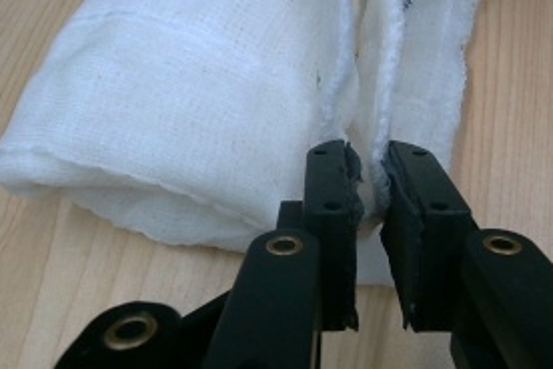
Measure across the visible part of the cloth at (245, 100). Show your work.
Actual size ≈ 13.3 cm
Endpoints: (21, 100), (459, 100)
Size in the image = 459 − 21 = 438 px
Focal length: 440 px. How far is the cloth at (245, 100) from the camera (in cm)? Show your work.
Distance = focal length × actual size ÷ size in the image = 440 × 13.3 ÷ 438 = 13.4 cm
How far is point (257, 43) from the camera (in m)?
0.132
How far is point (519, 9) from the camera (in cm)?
16.2
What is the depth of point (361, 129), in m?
0.107
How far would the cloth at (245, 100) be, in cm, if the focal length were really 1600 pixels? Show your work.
Distance = focal length × actual size ÷ size in the image = 1600 × 13.3 ÷ 438 = 48.6 cm
